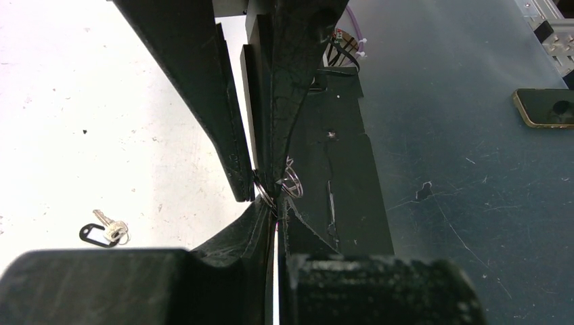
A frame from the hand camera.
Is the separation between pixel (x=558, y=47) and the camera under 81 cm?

yep

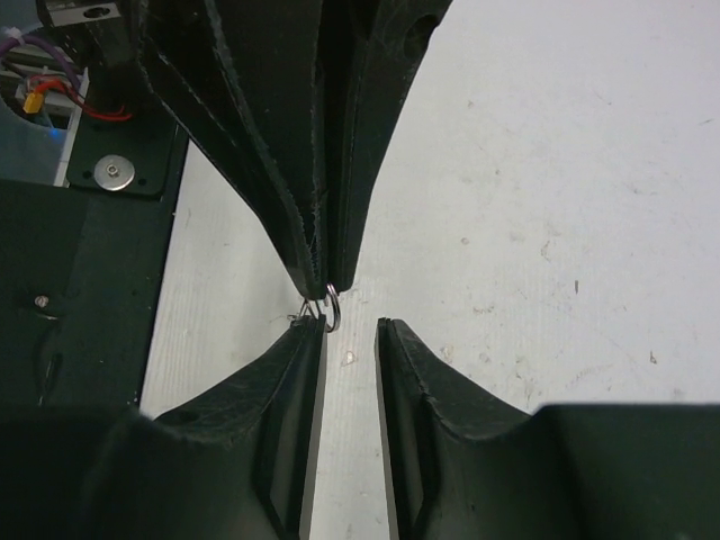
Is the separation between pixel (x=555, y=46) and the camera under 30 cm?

nope

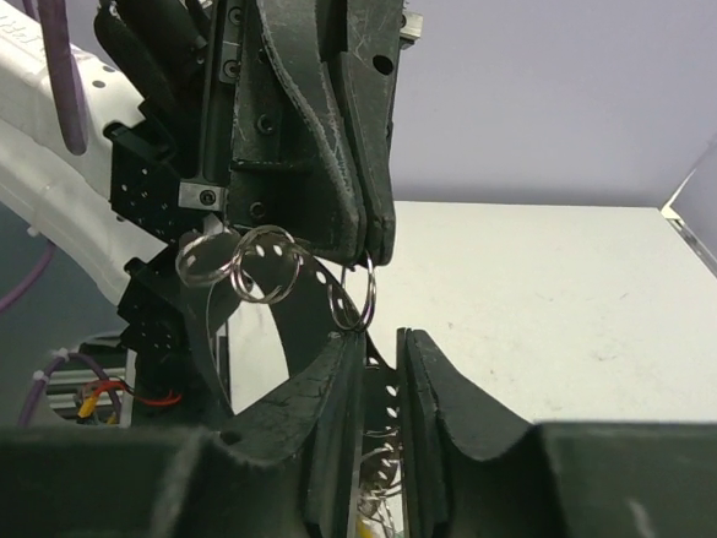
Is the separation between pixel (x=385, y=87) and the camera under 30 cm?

yep

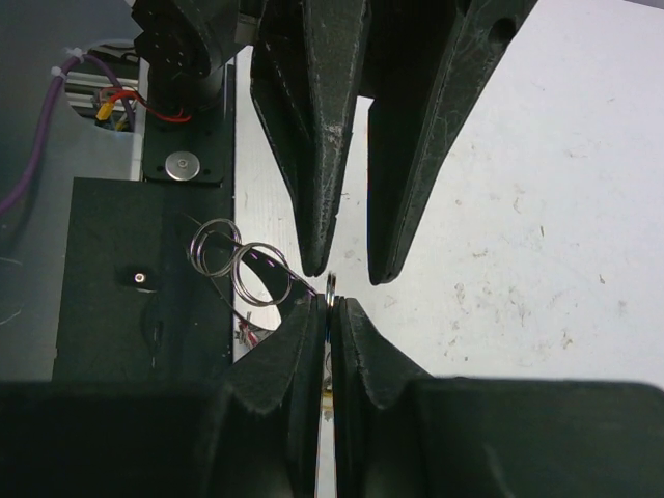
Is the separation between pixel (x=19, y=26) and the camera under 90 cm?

yep

